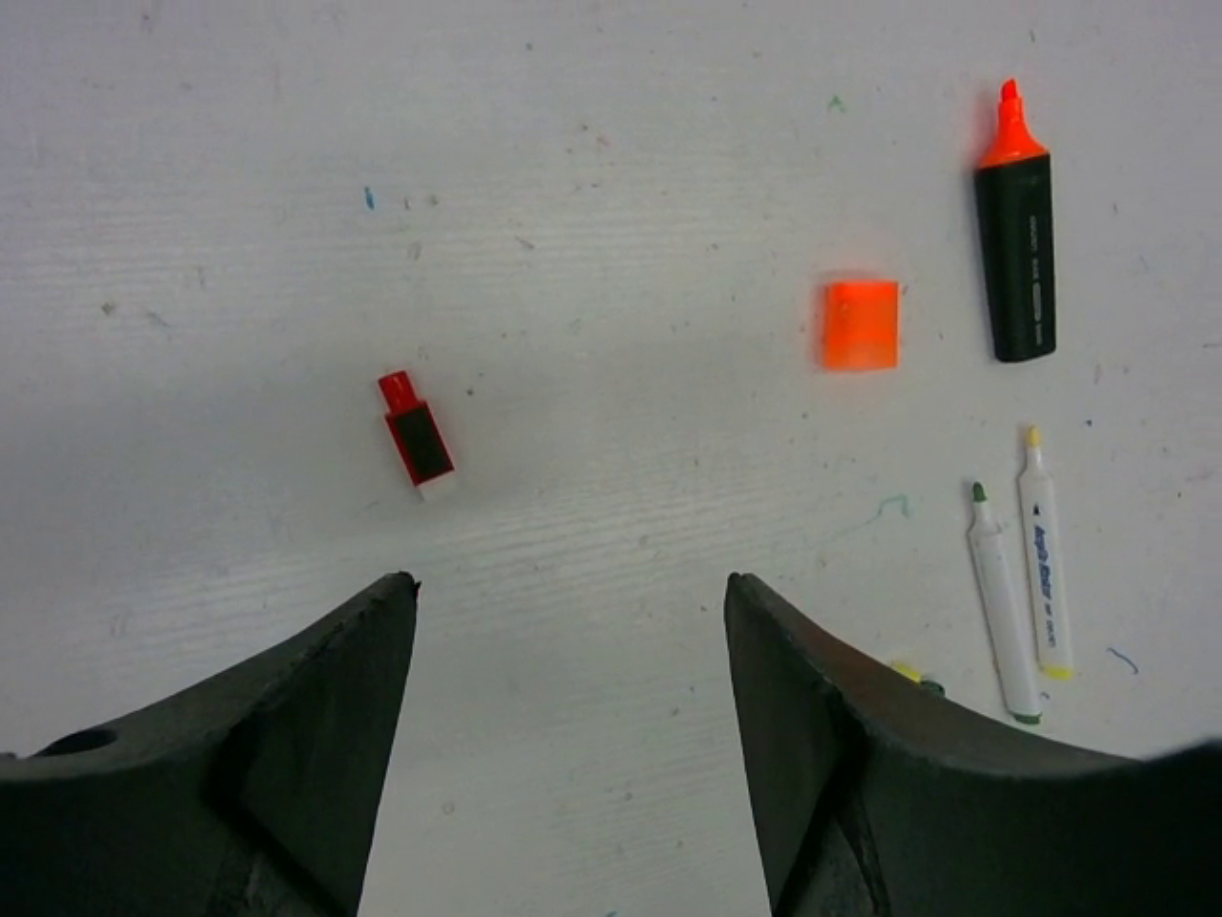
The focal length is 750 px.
- From this photo, how wide is the orange cap located at [863, 306]?
- 2.6 centimeters
- the depth at the white pen located at [1007, 625]?
- 30.3 centimeters
- Between the white pen located at [1007, 625] and the orange cap located at [863, 306], how far is it?
- 14.9 centimeters
